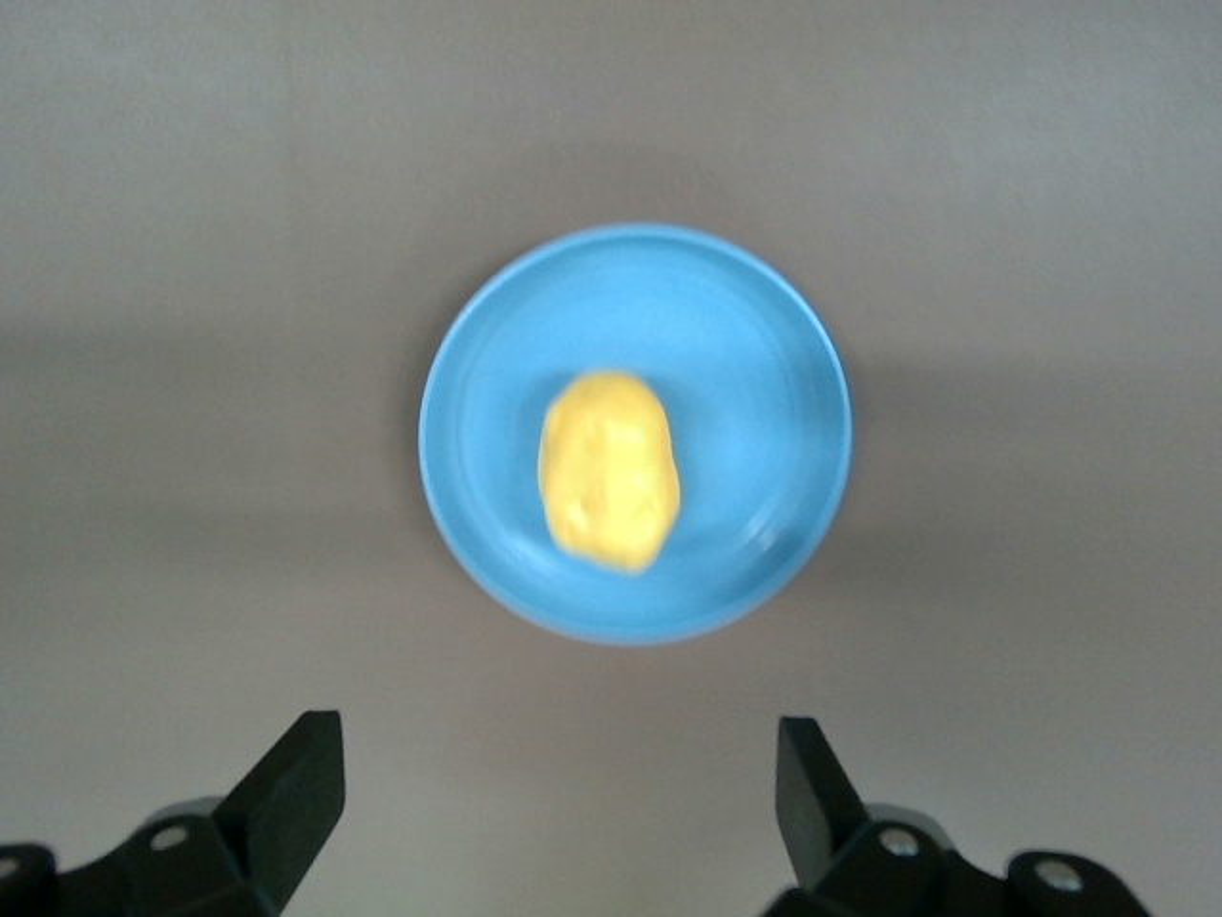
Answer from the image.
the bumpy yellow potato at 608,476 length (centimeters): 8.4
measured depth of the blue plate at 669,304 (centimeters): 33.0
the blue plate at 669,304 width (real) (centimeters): 19.5
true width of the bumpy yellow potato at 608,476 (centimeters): 5.9
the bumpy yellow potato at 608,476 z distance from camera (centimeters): 30.8
